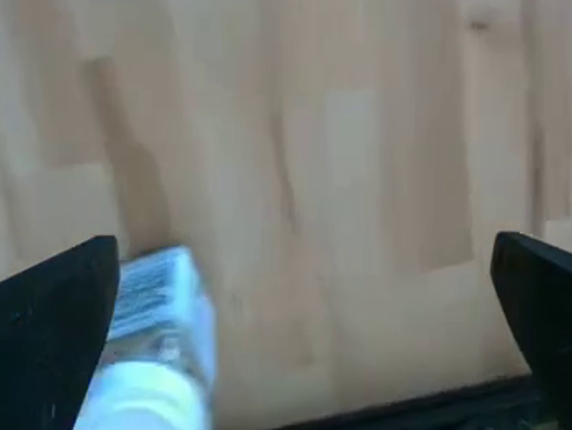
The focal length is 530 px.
As viewed from the wrist camera, by how much is the white cap above or below the gripper's line (centimeters)?
down by 7.7 centimeters
Along the tool's pointing axis, how far past the tip is the white cap (centimeters)?
3.4 centimeters
Which side of the fingers is the white cap on, and how far over (centimeters)?
left by 5.1 centimeters
